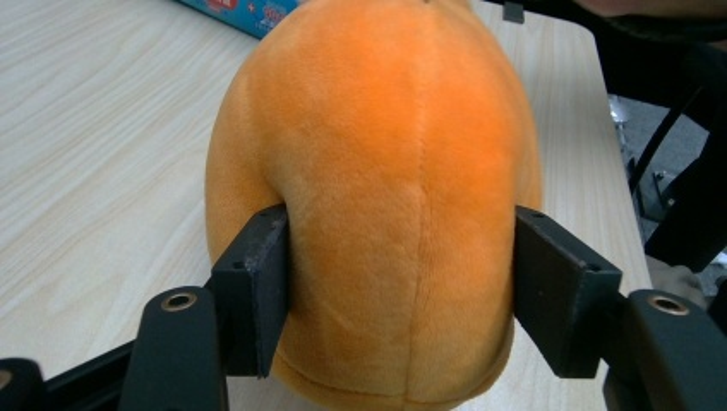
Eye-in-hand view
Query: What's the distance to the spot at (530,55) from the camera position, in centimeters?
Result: 33.2
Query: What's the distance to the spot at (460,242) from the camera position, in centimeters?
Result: 7.6
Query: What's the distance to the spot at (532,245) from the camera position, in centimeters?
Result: 8.4
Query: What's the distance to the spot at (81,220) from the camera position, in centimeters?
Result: 17.4
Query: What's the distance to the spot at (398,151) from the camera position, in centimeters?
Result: 7.4
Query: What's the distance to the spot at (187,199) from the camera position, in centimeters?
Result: 18.9
